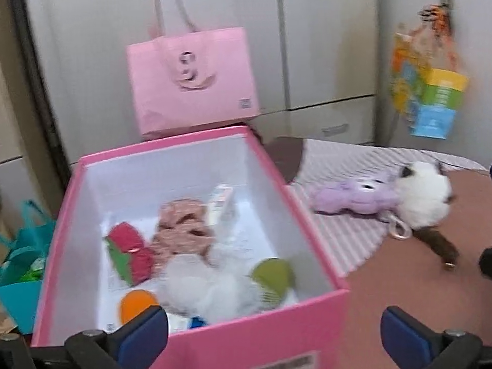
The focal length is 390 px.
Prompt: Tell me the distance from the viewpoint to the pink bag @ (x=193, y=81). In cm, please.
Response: ~92.8 cm

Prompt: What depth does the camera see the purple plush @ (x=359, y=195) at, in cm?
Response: ~45.7 cm

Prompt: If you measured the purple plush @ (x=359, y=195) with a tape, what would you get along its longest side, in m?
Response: ~0.104 m

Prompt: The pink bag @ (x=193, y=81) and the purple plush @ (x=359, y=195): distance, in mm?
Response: ~649 mm

